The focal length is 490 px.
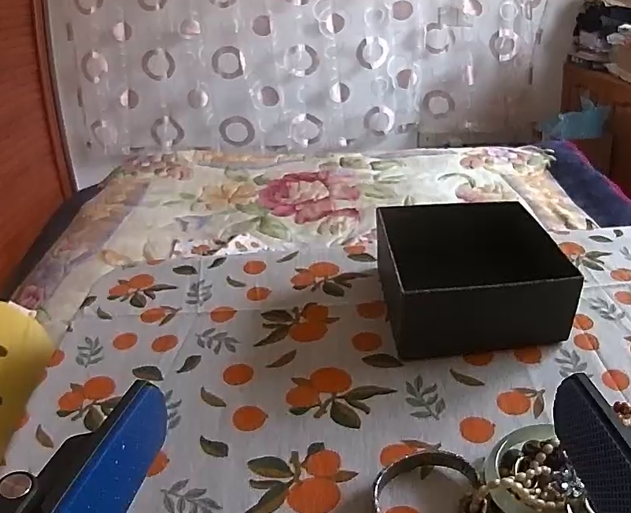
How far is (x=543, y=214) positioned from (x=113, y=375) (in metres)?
1.056

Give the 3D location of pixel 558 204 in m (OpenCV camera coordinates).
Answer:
(0.632, -0.136, 1.149)

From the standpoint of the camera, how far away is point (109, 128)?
6.902ft

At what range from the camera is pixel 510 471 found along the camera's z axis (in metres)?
0.215

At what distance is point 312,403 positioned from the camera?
11.43 inches

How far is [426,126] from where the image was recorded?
2.189 metres

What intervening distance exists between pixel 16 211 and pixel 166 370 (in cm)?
92.7

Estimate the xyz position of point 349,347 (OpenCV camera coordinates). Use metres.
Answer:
(0.023, 0.064, 0.335)

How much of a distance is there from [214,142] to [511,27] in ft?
4.869

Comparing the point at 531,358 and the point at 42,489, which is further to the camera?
the point at 531,358

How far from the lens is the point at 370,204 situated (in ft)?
3.869

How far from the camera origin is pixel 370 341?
338mm

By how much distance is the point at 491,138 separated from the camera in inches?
85.41

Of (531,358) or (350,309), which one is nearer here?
(531,358)

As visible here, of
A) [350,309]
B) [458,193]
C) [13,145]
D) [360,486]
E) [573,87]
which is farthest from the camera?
[573,87]

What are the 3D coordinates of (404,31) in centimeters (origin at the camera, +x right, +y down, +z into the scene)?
(38.3, -100.4, 197.1)

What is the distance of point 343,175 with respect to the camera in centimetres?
133.6

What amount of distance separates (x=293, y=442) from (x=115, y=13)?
7.133 ft

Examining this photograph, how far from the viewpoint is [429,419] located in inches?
10.65

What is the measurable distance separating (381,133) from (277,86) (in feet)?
1.757

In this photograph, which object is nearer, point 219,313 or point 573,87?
point 219,313

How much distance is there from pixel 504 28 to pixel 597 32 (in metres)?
0.454

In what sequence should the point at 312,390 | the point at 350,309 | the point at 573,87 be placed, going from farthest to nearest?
1. the point at 573,87
2. the point at 350,309
3. the point at 312,390
